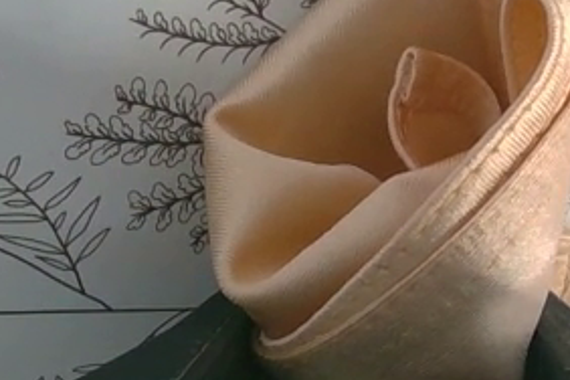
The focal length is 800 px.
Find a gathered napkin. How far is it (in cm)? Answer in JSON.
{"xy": [518, 25], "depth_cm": 11.1}
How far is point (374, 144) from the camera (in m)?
0.140
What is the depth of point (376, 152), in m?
0.141
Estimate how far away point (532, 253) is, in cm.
11.0
